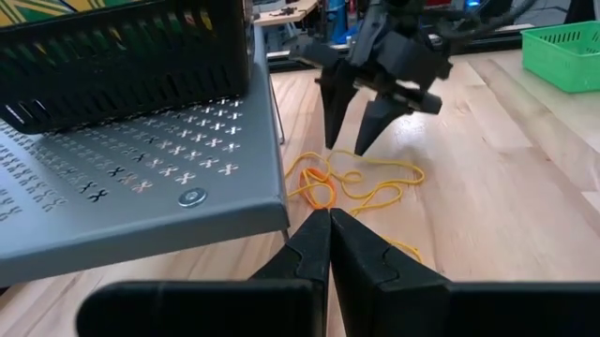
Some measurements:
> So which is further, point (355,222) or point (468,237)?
Between point (355,222) and point (468,237), the one lying at greater depth is point (468,237).
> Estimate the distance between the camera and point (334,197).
By my estimate, point (334,197) is 32.6cm from the camera.
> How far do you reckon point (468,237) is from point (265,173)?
The vector from point (468,237) to point (265,173) has a length of 22.3cm.
